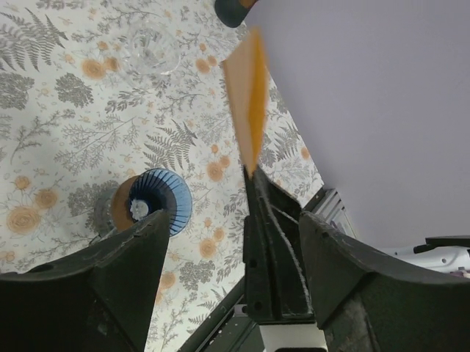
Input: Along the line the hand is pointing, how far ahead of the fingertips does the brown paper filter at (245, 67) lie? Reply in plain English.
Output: Measured along the approach axis, the fingertips are short of the brown paper filter at (245, 67) by 7.6 cm.
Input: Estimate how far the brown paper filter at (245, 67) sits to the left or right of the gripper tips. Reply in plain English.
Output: The sideways correction needed to align the end effector with the brown paper filter at (245, 67) is 0.7 cm right.
